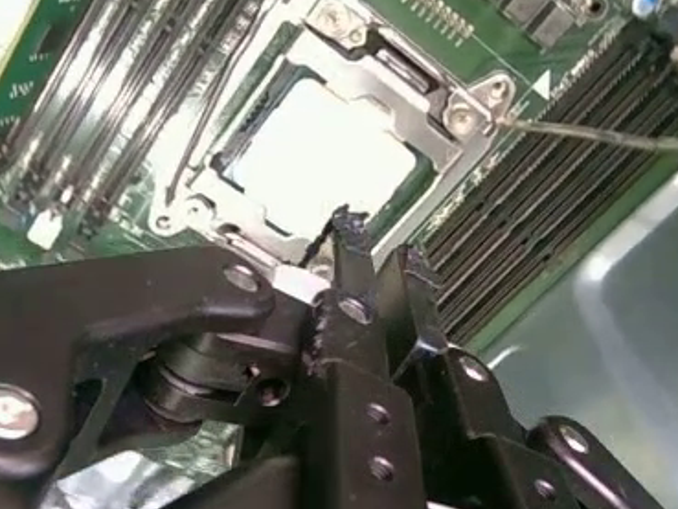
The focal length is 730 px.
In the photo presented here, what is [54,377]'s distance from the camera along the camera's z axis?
0.074 m

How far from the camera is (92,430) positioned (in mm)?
90

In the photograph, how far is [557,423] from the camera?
0.122 metres

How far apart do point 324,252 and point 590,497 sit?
0.229 feet

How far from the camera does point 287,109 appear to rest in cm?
20.8

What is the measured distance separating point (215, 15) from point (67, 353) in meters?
0.143

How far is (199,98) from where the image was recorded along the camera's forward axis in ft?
0.692

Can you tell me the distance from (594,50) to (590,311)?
0.079m

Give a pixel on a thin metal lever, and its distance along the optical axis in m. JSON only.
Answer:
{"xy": [596, 131], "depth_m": 0.219}

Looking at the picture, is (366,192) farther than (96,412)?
Yes

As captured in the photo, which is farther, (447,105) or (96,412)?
(447,105)

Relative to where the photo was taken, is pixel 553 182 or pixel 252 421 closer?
pixel 252 421

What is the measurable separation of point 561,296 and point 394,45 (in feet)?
0.335

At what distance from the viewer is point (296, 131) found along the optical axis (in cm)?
21.1

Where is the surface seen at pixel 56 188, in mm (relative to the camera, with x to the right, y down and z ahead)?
(-84, -20, 217)

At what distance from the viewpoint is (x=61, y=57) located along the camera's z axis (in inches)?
7.93

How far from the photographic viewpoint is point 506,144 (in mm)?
224

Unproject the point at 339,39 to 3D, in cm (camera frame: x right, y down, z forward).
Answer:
(0.0, -5.8, 20.2)
